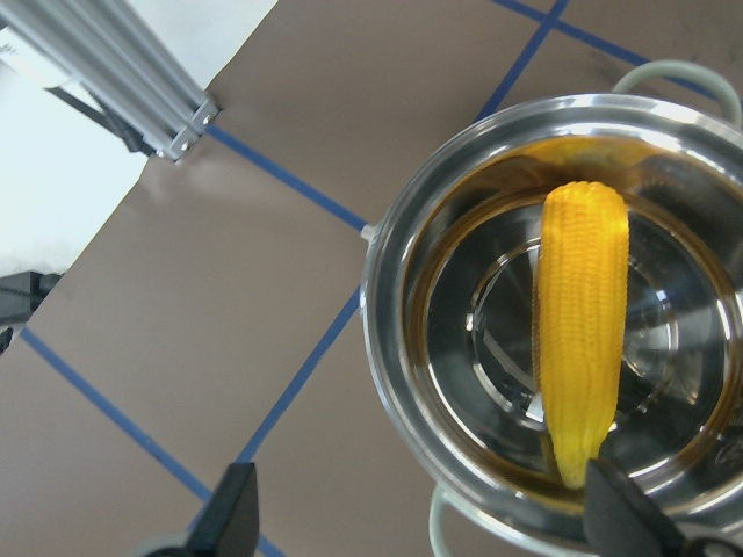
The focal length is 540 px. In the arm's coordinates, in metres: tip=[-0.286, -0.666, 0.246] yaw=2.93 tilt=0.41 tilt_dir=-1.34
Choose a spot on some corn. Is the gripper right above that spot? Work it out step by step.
Corn: at (584, 254)
Going straight down, the gripper lands at: (441, 453)
Error right in the picture ≈ 0.084 m
Error up in the picture ≈ 0.108 m
Picture right, in the arm's axes = (cos(yaw), sin(yaw)) = (cos(2.93), sin(2.93)) = (-0.978, 0.210)
Picture up, in the arm's axes = (-sin(yaw), cos(yaw)) = (-0.210, -0.978)
Move = error right × picture right + error up × picture up = 0.084 × (-0.978, 0.210) + 0.108 × (-0.210, -0.978) = (-0.105, -0.088) m
Goal = tip + move = (-0.286, -0.666) + (-0.105, -0.088) = (-0.391, -0.754) m
Length of the move = √((-0.105)² + (-0.088)²) = 0.137 m
Lined up (within 0.02 m)? 0.137 ≥ 0.02, so no
